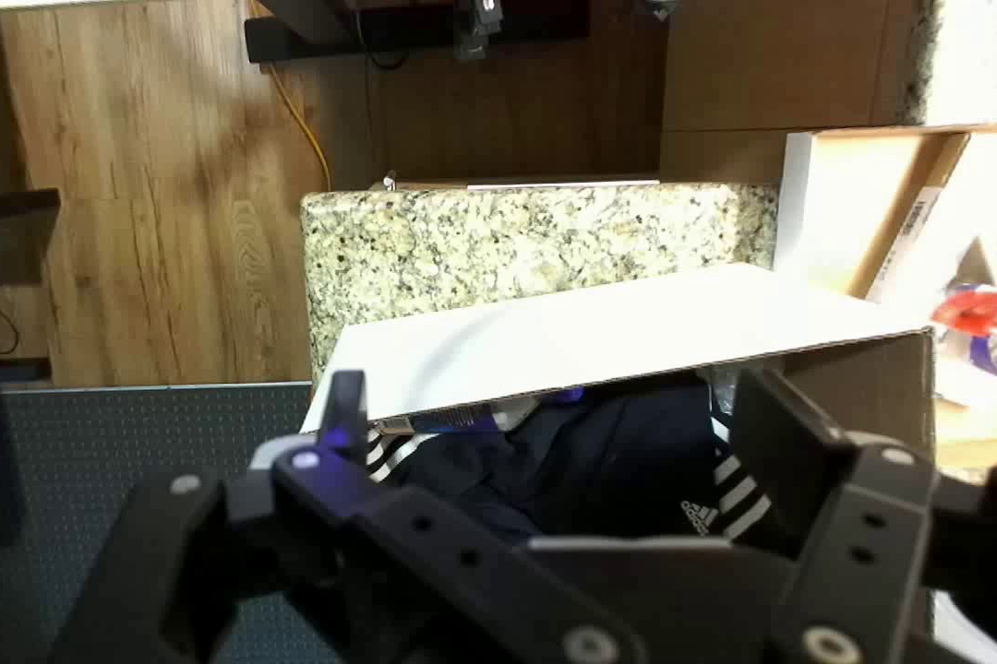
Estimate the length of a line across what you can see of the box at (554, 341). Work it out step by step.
Physical size ≈ 45.2 cm
Edge pixels: (344, 329), (931, 364)
Apparent size = √((931 - 344)² + (364 - 329)²) = 588 px
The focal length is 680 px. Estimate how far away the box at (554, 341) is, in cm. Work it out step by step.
Depth = focal length × physical size / apparent size = 680 × 45.2 / 588 = 52.3 cm
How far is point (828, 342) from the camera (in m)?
0.402
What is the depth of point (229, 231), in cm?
150.7
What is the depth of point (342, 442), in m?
0.125
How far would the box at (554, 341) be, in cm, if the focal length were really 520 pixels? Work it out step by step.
Depth = focal length × physical size / apparent size = 520 × 45.2 / 588 = 40.0 cm
